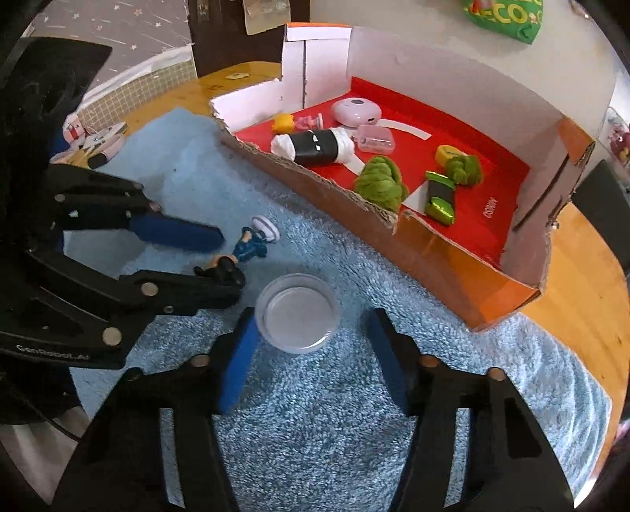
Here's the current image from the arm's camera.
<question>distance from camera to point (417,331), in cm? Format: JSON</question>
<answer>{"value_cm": 12}</answer>
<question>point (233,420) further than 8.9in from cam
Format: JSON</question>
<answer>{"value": false}</answer>
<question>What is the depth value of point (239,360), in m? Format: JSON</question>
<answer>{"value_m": 0.09}</answer>
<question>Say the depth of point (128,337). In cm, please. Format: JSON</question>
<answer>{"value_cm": 7}</answer>
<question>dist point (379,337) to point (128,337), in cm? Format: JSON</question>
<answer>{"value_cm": 11}</answer>
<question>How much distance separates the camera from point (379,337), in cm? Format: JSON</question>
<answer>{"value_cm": 10}</answer>
